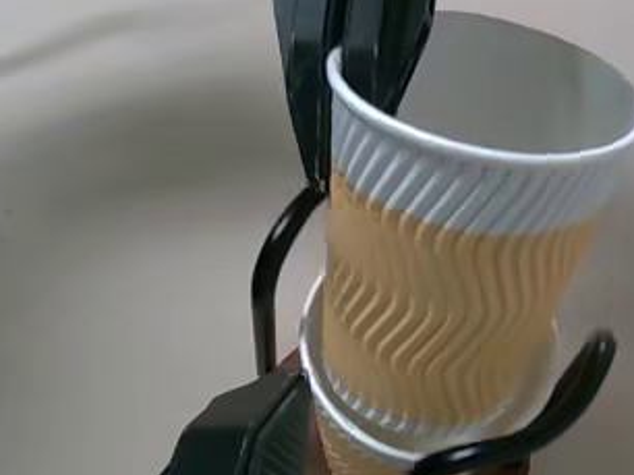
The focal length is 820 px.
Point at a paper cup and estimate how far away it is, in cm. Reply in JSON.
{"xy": [467, 200], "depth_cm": 15.1}
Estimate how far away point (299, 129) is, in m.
0.178
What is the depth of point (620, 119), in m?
0.193
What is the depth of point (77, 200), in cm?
34.1
